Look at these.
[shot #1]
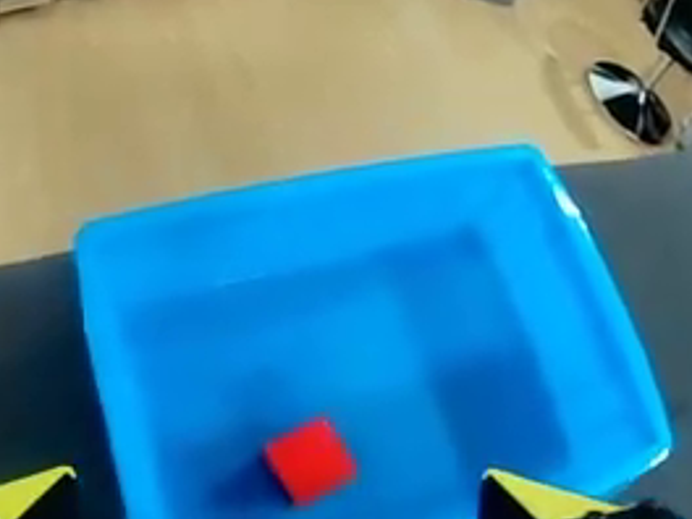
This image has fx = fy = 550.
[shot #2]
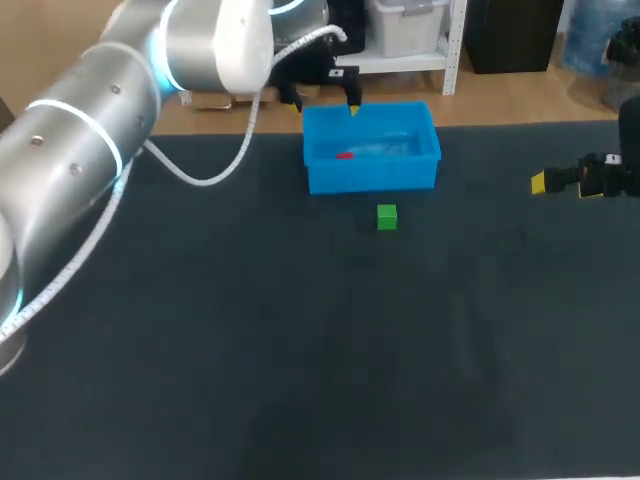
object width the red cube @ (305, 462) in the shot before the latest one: 3.1cm.
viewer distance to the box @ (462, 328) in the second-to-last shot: 28.2cm.
